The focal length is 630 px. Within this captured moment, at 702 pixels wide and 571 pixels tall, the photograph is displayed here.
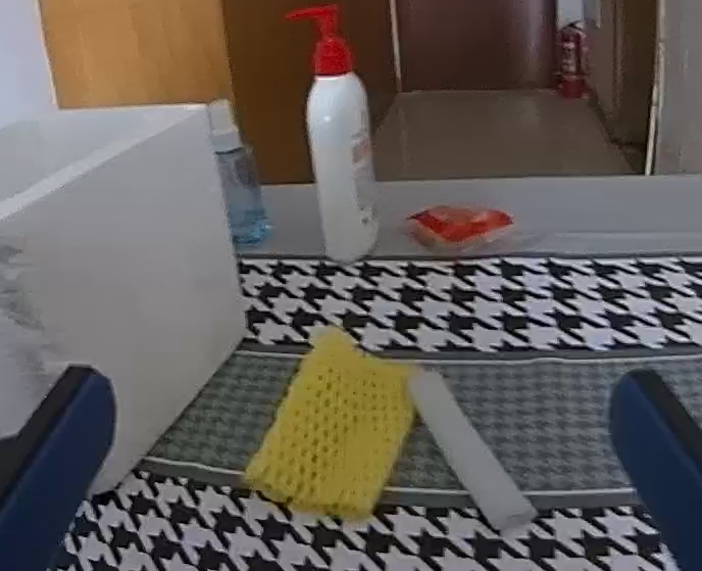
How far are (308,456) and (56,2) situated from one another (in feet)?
5.469

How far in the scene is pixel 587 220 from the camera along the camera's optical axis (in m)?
0.517

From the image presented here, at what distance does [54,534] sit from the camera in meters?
0.084

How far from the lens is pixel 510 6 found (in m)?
3.473

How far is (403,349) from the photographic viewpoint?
398 mm

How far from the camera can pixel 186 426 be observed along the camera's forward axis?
0.351 m

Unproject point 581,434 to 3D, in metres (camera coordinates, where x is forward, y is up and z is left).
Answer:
(0.311, -0.082, -0.120)

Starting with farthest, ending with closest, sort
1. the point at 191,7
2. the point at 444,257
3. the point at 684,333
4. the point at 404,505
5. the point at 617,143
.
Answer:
the point at 617,143 > the point at 191,7 > the point at 444,257 > the point at 684,333 > the point at 404,505

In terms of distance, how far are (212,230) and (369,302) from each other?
0.132m

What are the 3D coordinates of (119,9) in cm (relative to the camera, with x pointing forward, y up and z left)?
(146.3, 71.3, 62.2)

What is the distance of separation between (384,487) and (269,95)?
162.9 centimetres

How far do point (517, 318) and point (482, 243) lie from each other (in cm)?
9.1

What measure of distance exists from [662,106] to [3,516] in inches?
87.99

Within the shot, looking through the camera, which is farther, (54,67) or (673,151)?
(673,151)

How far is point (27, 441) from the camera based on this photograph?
85 mm

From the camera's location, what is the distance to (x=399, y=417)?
329 millimetres

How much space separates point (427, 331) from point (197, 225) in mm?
163

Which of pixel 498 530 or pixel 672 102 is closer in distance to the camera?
pixel 498 530

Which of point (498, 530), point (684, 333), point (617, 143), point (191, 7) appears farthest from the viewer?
point (617, 143)

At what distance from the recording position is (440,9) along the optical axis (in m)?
3.570

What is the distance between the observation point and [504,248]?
490mm

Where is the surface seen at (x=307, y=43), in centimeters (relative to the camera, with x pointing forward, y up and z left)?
(207.3, 84.2, 15.5)

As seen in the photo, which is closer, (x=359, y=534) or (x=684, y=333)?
(x=359, y=534)
